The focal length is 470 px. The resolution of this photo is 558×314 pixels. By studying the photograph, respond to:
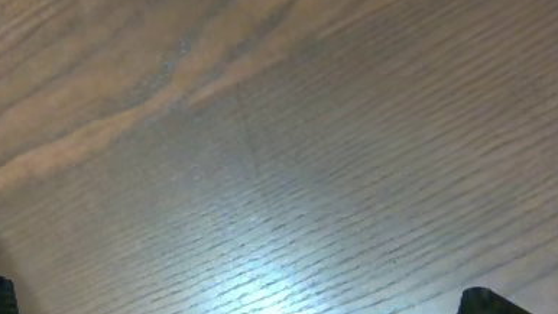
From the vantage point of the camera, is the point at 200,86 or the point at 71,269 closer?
the point at 200,86

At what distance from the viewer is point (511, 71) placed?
234mm

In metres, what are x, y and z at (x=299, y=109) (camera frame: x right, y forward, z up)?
(0.010, 0.245, 0.025)

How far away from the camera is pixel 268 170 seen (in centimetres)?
25.2

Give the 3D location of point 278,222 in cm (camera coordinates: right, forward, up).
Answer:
(-0.1, 25.7, -3.5)

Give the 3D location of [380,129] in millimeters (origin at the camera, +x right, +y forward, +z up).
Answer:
(51, 244, 14)

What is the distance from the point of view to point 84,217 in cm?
26.6

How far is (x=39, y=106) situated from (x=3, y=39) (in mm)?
43

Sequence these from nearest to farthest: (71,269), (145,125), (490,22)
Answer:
(490,22) → (145,125) → (71,269)

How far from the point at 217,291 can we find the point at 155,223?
5.3 cm

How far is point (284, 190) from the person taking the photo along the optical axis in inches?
9.99

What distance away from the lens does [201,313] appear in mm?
272

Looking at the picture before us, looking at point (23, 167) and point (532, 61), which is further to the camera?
point (23, 167)

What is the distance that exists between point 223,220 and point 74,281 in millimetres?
102

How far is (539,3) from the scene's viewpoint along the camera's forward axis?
0.747ft

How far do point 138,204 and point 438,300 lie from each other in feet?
0.56

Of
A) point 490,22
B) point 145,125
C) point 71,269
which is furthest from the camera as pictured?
point 71,269

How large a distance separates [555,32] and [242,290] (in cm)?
20.4

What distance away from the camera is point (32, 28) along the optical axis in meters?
0.25

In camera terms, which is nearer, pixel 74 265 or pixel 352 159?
pixel 352 159

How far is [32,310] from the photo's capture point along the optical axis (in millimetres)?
281

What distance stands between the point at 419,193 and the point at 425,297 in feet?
0.19

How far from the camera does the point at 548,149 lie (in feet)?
0.79
